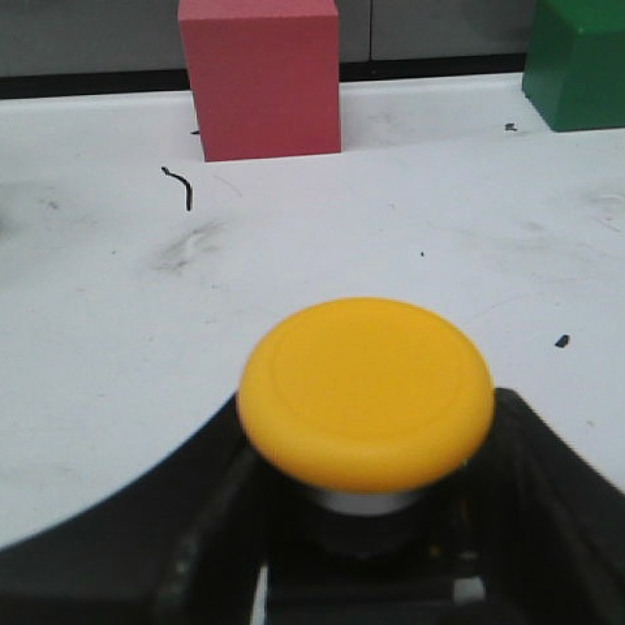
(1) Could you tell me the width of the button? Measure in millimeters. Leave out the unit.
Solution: 37
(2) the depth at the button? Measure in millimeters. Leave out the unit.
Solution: 89
